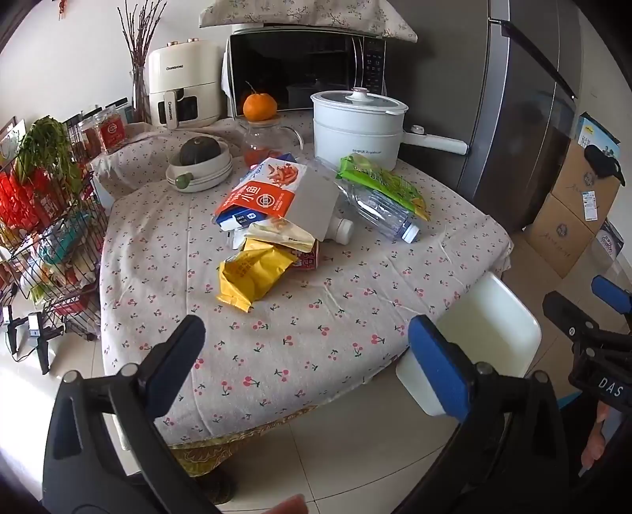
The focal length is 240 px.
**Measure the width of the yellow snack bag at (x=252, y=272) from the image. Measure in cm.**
6.3 cm

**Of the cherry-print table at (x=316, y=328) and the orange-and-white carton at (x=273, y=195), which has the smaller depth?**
The cherry-print table

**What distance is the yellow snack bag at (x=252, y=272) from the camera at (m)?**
0.305 m

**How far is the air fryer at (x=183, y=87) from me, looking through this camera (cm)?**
51.5 cm

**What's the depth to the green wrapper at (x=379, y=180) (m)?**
0.385 m

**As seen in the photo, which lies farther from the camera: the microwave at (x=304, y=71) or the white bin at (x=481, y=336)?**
The microwave

